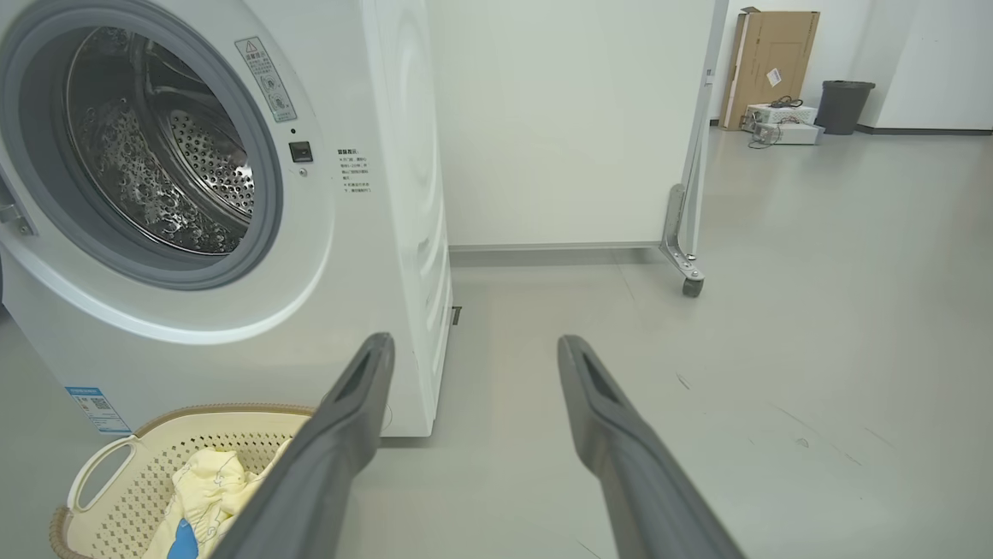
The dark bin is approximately 0.23 m in width.
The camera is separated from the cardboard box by 2.44 m.
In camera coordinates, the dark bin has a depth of 2.29 m.
